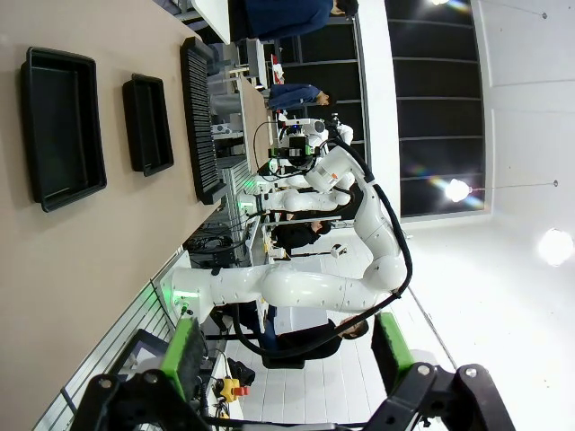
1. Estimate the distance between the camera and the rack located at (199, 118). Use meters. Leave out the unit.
0.889
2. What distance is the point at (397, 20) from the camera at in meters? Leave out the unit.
4.799
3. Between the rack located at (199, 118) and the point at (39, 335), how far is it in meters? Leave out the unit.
0.751
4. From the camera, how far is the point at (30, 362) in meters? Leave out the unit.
0.248
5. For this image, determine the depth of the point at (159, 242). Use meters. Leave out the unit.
0.635
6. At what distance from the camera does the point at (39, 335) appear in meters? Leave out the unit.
0.273
